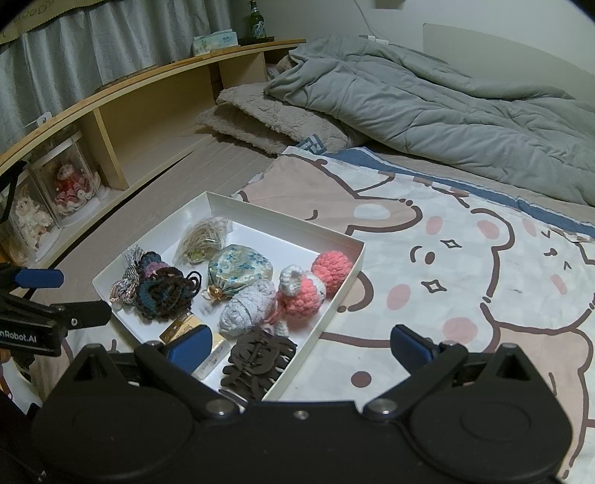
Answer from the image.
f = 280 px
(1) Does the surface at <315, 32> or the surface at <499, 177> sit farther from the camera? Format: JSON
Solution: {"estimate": "surface at <315, 32>"}
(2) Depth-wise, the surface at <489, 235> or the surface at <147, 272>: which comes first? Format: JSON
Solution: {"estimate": "surface at <147, 272>"}
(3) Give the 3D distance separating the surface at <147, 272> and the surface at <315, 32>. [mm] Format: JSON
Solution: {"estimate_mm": 1268}
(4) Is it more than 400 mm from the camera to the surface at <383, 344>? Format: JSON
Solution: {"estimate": false}
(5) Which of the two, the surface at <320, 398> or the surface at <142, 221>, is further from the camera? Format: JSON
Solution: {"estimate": "surface at <142, 221>"}
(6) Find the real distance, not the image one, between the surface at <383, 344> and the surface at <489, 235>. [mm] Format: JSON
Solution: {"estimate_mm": 284}
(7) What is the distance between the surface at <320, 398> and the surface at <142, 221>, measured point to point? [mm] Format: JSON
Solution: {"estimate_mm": 540}
